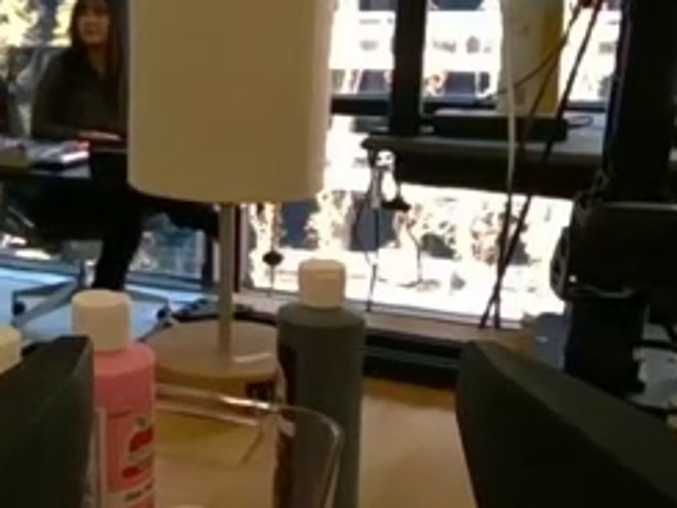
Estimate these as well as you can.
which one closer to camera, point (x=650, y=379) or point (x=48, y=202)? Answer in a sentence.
For point (x=650, y=379) versus point (x=48, y=202), closer to the camera is point (x=650, y=379).
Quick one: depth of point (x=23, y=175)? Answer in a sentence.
Seen from the camera, point (x=23, y=175) lies at a depth of 2.12 meters.
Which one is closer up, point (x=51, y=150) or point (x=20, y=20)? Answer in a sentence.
Of point (x=51, y=150) and point (x=20, y=20), the camera is closer to point (x=51, y=150).
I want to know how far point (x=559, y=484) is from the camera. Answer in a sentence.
Seen from the camera, point (x=559, y=484) lies at a depth of 0.09 meters.
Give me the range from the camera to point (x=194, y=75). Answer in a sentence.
The picture puts point (x=194, y=75) at a depth of 0.63 meters.
